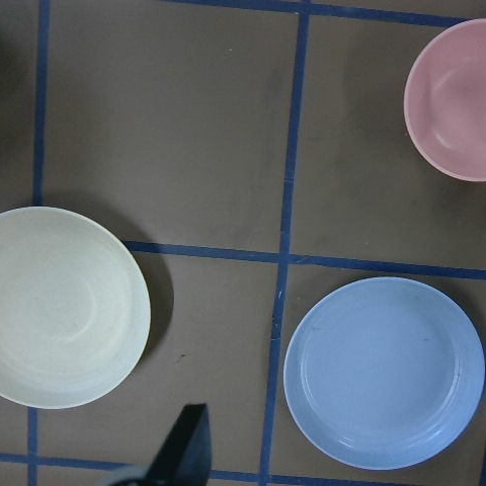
<question>If the robot kept only the right half of the image, would the blue plate at (384, 372) still be visible?</question>
<answer>yes</answer>
<question>Which thirds line would the blue plate at (384, 372) have to cross the centre of the frame to reach: left or right?</question>
<answer>left</answer>
